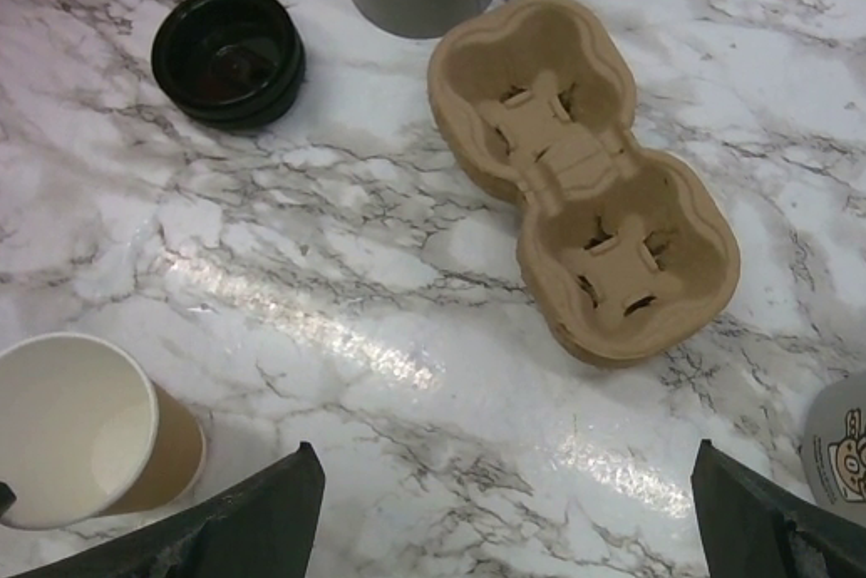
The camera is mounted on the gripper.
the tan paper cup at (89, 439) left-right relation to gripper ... left
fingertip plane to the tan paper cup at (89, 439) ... 11.0 centimetres
